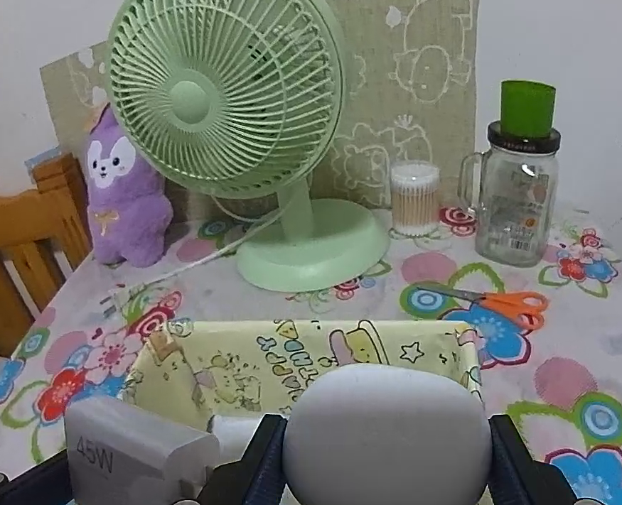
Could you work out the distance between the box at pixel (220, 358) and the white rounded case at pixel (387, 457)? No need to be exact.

19 cm

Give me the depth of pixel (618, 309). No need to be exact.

34 cm

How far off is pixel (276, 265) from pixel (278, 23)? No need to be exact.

25 cm

